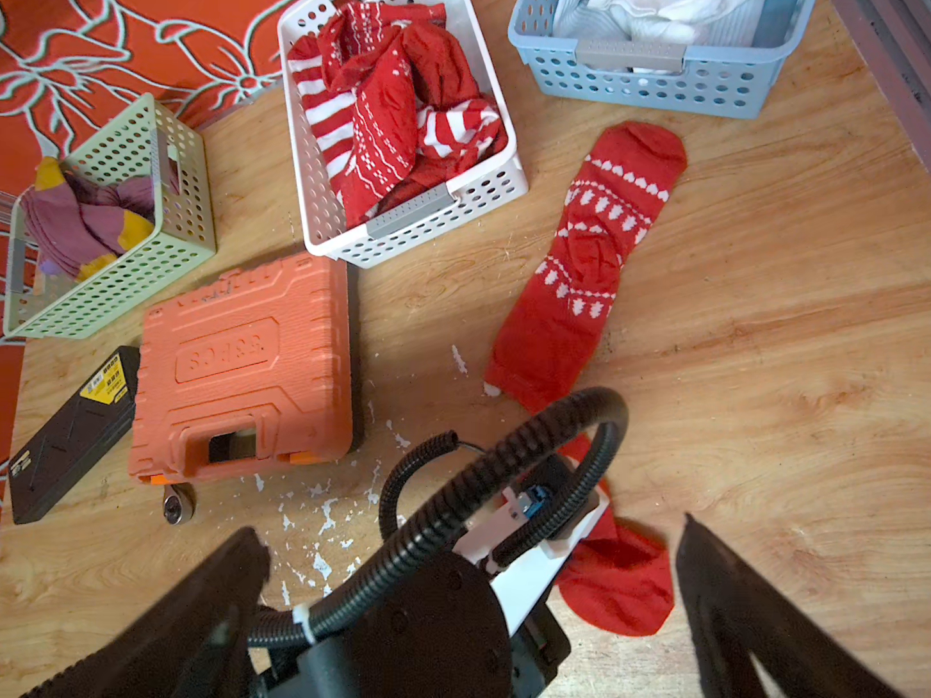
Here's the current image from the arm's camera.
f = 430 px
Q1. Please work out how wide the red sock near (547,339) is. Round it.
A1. That'd be about 7 cm.

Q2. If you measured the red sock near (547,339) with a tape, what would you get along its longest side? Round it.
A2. I'd say 26 cm.

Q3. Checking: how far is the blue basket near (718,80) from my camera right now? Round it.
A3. It's 33 cm away.

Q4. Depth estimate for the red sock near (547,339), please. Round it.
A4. The camera is 37 cm from the red sock near (547,339).

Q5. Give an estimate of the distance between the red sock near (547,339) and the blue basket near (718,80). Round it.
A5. I get 23 cm.

